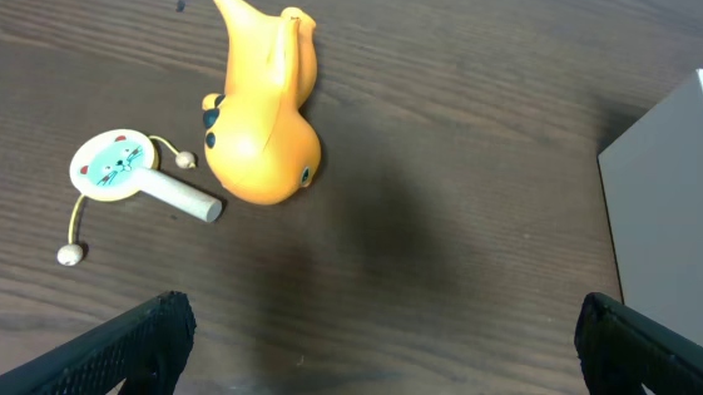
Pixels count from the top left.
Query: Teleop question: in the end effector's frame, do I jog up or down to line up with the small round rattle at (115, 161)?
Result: Shift down.
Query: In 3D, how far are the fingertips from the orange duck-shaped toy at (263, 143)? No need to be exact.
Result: The gap is 15 centimetres.
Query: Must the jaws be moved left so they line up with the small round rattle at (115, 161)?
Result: yes
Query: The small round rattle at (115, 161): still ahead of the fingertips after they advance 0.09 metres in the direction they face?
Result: yes
